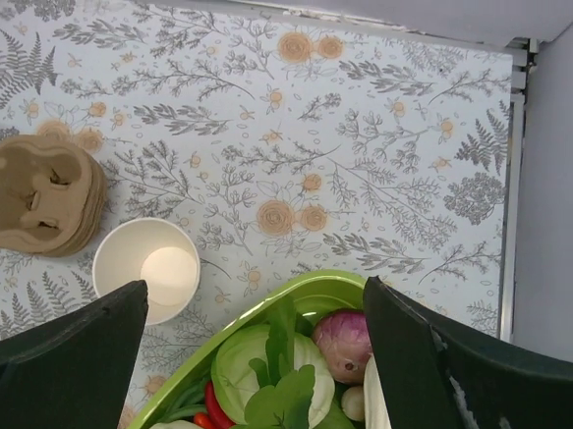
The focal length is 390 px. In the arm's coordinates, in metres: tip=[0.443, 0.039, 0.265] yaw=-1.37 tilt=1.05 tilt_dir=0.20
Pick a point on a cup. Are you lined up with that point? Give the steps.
Cup: at (147, 249)
Where the gripper would land if lowered straight down: (257, 299)
Offset right in the image ≈ -0.102 m
Offset up in the image ≈ 0.046 m
Image right, in the arm's axes = (cos(yaw), sin(yaw)) = (cos(-1.37), sin(-1.37)) = (0.199, -0.980)
Image up, in the arm's axes = (-sin(yaw), cos(yaw)) = (0.980, 0.199)
Move = offset right * image right + offset up * image up = -0.102 * (0.199, -0.980) + 0.046 * (0.980, 0.199) = (0.025, 0.109) m
New position = tip + move = (0.443, 0.039) + (0.025, 0.109) = (0.468, 0.148) m
Length of the move = sqrt(0.025^2 + 0.109^2) = 0.112 m
Lined up (within 0.02 m)? 0.112 >= 0.02, so no
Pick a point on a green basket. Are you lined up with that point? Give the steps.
Green basket: at (320, 292)
Where the gripper would land if lowered straight down: (257, 299)
Offset right in the image ≈ 0.057 m
Offset up in the image ≈ 0.008 m
Image right, in the arm's axes = (cos(yaw), sin(yaw)) = (cos(-1.37), sin(-1.37)) = (0.199, -0.980)
Image up, in the arm's axes = (-sin(yaw), cos(yaw)) = (0.980, 0.199)
Move = offset right * image right + offset up * image up = 0.057 * (0.199, -0.980) + 0.008 * (0.980, 0.199) = (0.019, -0.054) m
New position = tip + move = (0.443, 0.039) + (0.019, -0.054) = (0.462, -0.015) m
Length of the move = sqrt(0.019^2 + (-0.054)^2) = 0.057 m
Lined up (within 0.02 m)? 0.057 >= 0.02, so no
